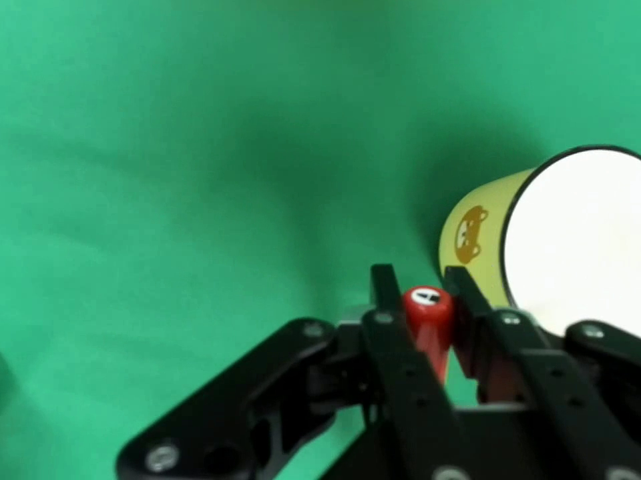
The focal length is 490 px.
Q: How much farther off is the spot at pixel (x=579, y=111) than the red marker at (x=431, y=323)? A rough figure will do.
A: Roughly 15 centimetres.
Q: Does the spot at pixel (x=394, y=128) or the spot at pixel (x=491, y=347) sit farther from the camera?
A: The spot at pixel (x=394, y=128).
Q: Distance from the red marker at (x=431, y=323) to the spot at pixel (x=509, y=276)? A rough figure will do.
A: Roughly 7 centimetres.
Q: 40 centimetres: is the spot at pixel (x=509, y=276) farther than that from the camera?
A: No.
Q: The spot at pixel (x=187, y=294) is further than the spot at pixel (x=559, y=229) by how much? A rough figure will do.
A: Roughly 5 centimetres.
